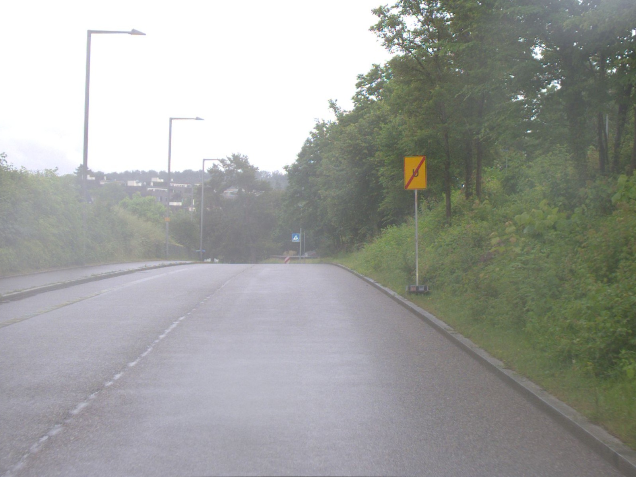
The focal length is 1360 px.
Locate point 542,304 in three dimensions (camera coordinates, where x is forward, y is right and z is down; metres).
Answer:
(15.48, 2.54, 0.74)

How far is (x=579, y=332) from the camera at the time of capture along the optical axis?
1313 cm

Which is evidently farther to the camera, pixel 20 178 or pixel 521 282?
pixel 20 178

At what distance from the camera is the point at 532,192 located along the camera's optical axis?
31744 millimetres

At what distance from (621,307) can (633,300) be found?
1.31 ft

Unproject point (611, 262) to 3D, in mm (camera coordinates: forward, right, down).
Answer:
(14878, 3189, 265)

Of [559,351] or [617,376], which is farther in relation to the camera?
[559,351]

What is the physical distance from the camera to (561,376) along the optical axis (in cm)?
1188

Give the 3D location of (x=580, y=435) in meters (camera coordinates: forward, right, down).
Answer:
(9.44, 1.82, 1.35)

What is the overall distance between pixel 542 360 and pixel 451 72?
22959 mm

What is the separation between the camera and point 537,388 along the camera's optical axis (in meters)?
11.6

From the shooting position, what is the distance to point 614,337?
12.0m

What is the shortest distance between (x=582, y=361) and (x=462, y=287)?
10641mm

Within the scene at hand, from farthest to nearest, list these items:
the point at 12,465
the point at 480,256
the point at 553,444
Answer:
the point at 480,256
the point at 553,444
the point at 12,465

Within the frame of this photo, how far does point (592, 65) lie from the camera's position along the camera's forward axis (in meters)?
23.1

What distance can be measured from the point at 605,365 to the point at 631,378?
0.50 meters

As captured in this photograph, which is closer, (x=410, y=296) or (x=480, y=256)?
(x=480, y=256)

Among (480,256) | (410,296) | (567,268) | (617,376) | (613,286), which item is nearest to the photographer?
(617,376)

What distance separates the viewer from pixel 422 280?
2909 cm

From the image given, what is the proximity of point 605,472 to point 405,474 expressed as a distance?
1.22 metres

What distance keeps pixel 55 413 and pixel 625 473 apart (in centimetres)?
439

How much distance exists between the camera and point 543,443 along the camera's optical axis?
9076 mm

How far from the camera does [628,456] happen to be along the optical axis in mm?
8363
